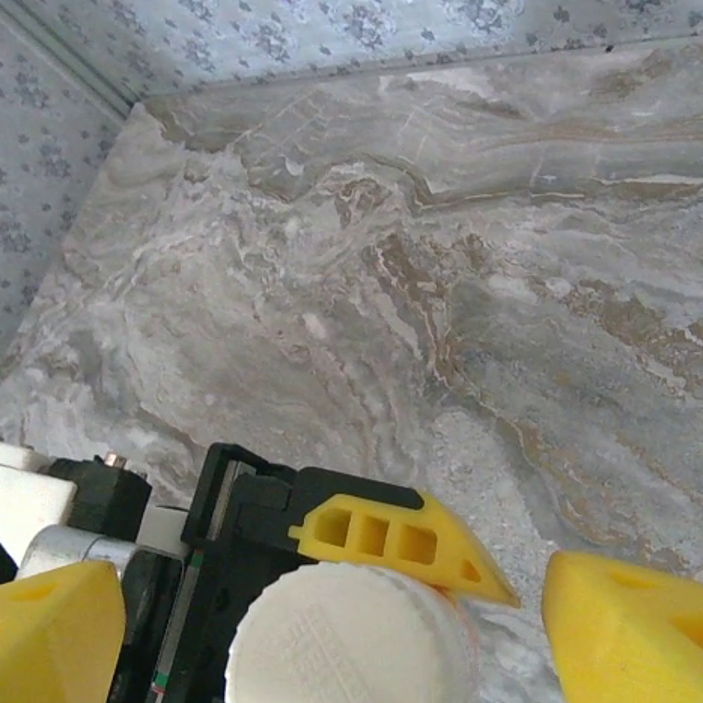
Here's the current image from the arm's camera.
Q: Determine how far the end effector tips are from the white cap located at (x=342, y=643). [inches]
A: 0.7 in
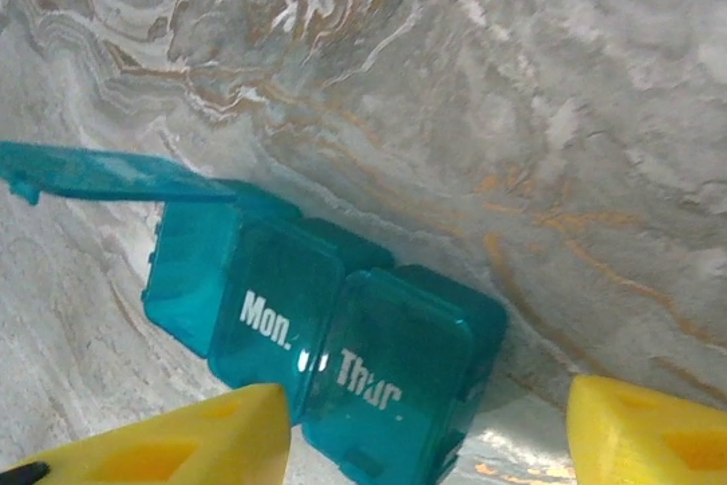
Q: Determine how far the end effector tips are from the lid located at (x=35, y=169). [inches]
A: 3.1 in
